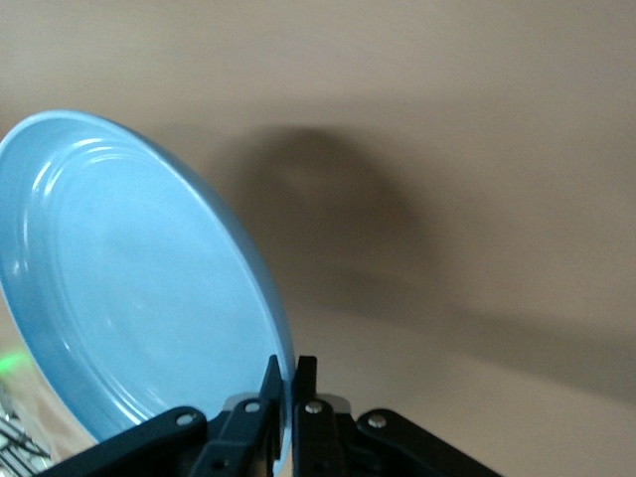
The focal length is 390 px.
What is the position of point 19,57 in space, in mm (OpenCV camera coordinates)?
(-250, -152, 318)

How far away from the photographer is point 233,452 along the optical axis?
91mm

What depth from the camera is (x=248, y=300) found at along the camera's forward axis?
164mm

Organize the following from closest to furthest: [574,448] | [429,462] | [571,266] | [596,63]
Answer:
1. [429,462]
2. [596,63]
3. [571,266]
4. [574,448]

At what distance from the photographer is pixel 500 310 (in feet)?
0.593

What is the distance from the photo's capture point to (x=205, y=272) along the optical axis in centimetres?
17.1

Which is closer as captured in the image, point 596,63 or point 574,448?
point 596,63

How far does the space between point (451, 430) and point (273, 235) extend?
15.6 cm

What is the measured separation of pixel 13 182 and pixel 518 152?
0.768 ft

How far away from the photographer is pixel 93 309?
22.1 centimetres

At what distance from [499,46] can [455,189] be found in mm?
58

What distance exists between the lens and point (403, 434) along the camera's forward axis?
104mm

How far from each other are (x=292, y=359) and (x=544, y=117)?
5.13 inches

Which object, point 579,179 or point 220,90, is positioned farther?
point 220,90

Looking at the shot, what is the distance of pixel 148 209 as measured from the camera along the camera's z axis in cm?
17.5

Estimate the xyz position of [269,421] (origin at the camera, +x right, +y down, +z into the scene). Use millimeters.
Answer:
(-15, 54, 113)

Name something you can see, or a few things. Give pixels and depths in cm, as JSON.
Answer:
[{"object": "blue plate", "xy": [140, 288], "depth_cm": 19.8}]

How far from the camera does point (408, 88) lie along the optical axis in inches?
6.51
